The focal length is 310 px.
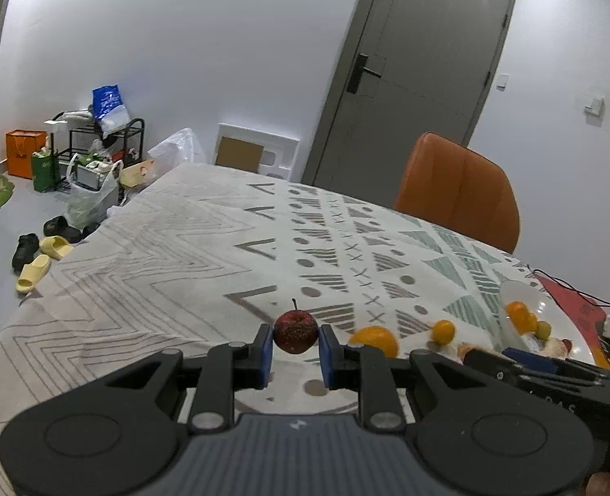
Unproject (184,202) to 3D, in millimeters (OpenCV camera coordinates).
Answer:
(-148, -58, 352)

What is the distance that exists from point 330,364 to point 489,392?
56 mm

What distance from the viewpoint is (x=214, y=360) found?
0.286 feet

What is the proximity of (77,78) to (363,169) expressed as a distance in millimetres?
1892

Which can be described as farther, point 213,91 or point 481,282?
point 213,91

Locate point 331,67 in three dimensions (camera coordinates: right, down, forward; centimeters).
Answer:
(14.2, -94.3, 138.4)

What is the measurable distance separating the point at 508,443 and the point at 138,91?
6.306ft

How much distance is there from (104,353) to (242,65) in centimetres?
160.1

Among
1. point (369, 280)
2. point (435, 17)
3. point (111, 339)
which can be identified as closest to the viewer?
point (111, 339)

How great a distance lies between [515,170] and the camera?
115.5 centimetres

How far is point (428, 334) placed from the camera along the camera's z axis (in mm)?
273

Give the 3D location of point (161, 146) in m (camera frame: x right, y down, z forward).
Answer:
(-0.728, -0.525, 1.368)

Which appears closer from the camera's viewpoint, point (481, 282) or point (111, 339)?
point (111, 339)

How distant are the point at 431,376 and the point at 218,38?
172.8 centimetres

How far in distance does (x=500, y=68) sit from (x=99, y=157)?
7.551 ft

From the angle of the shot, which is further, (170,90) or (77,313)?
(170,90)

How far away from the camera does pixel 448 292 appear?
0.34m

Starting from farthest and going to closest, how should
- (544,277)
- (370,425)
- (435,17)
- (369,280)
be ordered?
(435,17) → (544,277) → (369,280) → (370,425)

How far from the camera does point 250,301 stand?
24.0 centimetres

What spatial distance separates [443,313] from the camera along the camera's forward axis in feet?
1.01

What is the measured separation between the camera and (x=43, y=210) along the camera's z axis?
127.4cm

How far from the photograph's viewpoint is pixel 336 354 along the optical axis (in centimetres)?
10.7

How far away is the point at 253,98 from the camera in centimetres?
146.8
